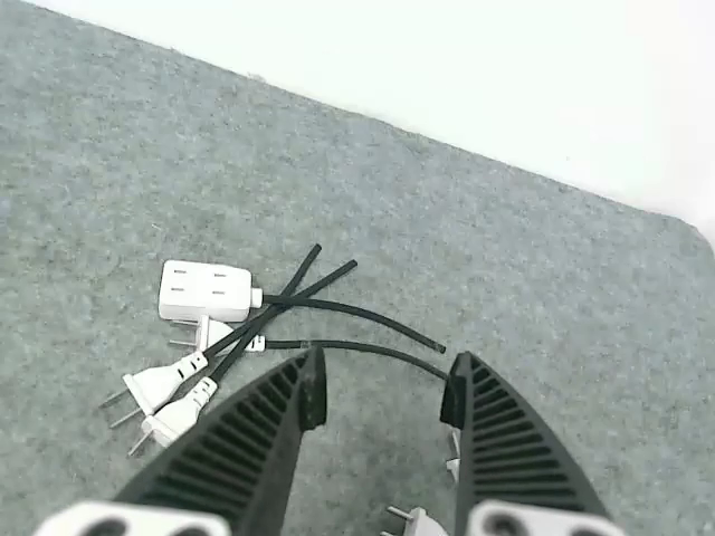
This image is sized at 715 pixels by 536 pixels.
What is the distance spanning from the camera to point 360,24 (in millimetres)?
436

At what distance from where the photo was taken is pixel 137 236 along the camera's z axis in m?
0.32

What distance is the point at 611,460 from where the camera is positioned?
0.34m

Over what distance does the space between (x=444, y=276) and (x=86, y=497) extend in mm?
268

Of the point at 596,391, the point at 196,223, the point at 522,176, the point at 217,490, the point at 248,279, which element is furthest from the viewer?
the point at 522,176

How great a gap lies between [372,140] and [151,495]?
423mm

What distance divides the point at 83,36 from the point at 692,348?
0.59 metres

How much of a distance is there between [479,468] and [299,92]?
0.45 metres

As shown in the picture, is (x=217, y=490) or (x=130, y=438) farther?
(x=130, y=438)

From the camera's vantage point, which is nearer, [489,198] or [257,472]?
[257,472]

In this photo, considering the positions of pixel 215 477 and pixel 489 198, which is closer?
pixel 215 477

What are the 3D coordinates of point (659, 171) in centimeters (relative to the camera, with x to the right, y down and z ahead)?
(31.2, -10.5, 54.3)

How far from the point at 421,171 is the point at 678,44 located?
9.92 inches

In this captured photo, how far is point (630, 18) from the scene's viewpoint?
1.419 ft

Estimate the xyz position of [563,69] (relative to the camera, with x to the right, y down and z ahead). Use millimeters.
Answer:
(179, -183, 466)

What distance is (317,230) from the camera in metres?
0.38

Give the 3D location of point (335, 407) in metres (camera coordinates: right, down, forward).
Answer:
(-0.019, 0.081, 0.294)

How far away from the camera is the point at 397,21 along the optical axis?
436mm

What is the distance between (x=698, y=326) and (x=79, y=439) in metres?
0.50

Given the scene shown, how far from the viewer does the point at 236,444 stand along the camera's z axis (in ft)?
0.30

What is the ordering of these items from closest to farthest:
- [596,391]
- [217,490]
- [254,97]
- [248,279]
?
[217,490], [248,279], [596,391], [254,97]

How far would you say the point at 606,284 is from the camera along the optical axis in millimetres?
462

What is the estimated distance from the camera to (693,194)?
569mm
